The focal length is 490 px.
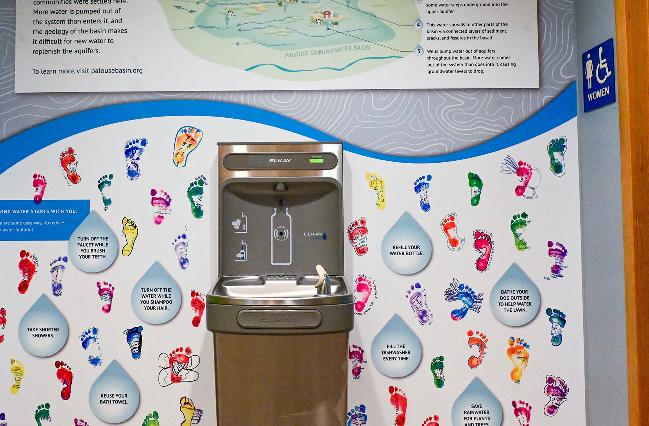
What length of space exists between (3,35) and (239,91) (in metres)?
1.08

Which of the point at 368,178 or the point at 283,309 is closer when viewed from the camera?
the point at 283,309

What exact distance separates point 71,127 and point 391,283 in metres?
1.55

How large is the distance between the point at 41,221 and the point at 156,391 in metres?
0.89

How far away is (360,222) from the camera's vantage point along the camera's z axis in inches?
84.7

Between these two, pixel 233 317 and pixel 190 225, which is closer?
pixel 233 317

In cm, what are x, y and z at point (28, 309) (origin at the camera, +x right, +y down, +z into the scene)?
(-128, 42, 207)

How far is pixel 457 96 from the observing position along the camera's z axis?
7.12ft

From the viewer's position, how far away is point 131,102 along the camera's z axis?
208 cm

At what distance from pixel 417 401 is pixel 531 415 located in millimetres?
477

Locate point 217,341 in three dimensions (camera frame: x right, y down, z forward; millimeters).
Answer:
(-372, 439, 1704)

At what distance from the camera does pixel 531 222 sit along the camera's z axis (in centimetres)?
220

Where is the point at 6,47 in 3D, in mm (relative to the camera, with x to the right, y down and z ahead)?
(-1411, -730, 2042)

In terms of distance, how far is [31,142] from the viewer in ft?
6.77

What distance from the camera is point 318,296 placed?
1.67 meters

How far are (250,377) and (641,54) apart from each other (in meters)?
1.82

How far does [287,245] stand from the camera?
2.02 m

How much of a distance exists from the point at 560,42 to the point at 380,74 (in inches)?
31.7

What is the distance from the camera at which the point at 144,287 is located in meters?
2.10

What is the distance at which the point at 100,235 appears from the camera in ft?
6.85
